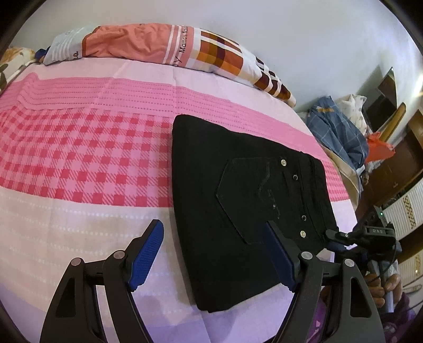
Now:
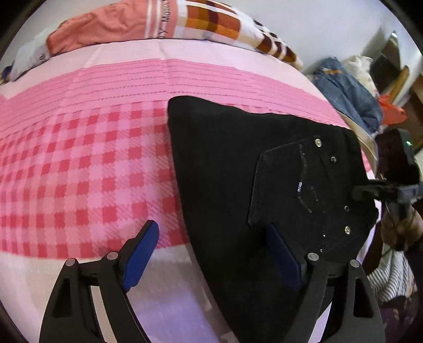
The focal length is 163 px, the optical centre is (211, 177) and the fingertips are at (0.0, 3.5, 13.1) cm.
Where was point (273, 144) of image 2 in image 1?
[243, 155]
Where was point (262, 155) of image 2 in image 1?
[231, 160]
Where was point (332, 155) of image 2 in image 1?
[295, 174]
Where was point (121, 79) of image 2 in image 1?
[141, 95]
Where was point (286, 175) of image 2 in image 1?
[248, 179]
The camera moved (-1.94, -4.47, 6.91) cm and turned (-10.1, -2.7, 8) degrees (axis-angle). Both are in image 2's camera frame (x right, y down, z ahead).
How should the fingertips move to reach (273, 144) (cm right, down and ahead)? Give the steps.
Match in image 1: (243, 155)
Lens distortion: too large to triangulate
Estimated depth ≈ 14.8 cm
Right of the camera ≈ 6.0 cm
Down from the camera ≈ -3.3 cm
From the fingertips = (right, down, depth) - fingertips = (6.0, -3.3, 14.8) - (0.0, 3.5, 13.1) = (6.0, -6.8, 1.7) cm
Between the fingers? no
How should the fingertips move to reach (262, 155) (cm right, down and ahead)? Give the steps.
Match in image 1: (231, 160)
Lens distortion: too large to triangulate
Estimated depth ≈ 14.0 cm
Right of the camera ≈ 4.5 cm
Down from the camera ≈ -2.0 cm
From the fingertips = (right, down, depth) - fingertips = (4.5, -2.0, 14.0) - (0.0, 3.5, 13.1) = (4.5, -5.5, 0.9) cm
Between the fingers? no
